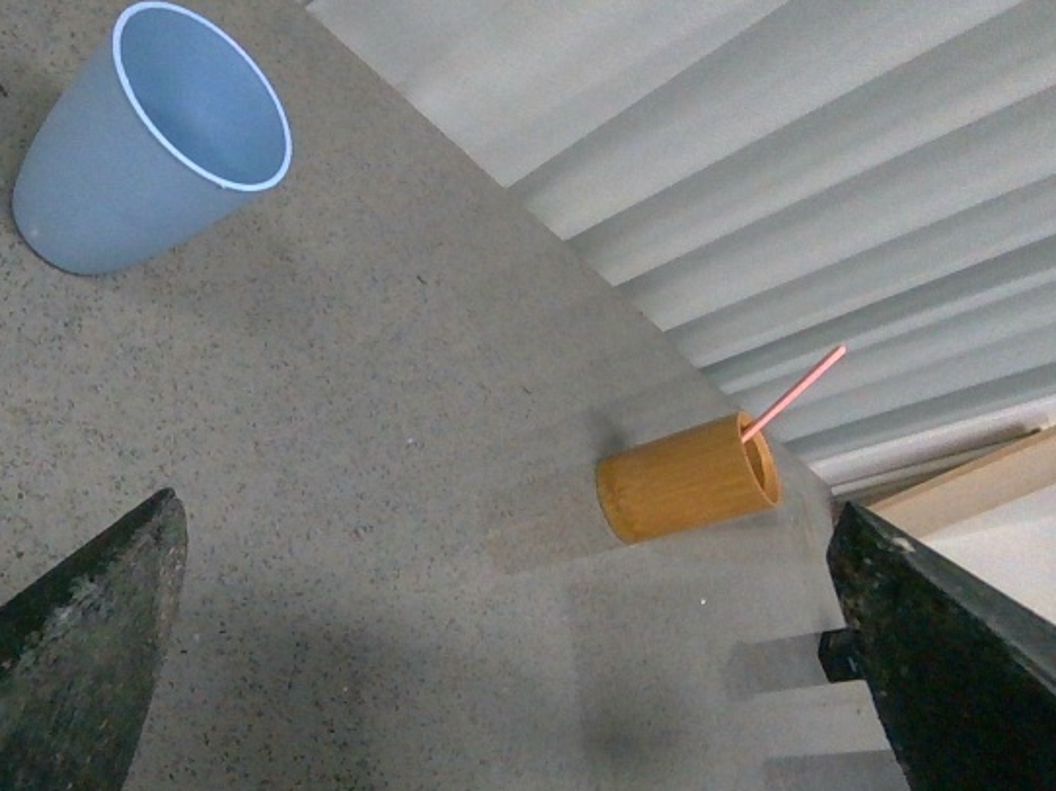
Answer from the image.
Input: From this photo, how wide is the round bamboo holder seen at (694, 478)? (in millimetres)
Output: It measures about 75 millimetres.
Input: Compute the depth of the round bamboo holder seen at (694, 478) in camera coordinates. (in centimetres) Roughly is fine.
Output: It's 60 centimetres away.
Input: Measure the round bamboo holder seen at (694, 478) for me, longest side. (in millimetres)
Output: I'd say 143 millimetres.
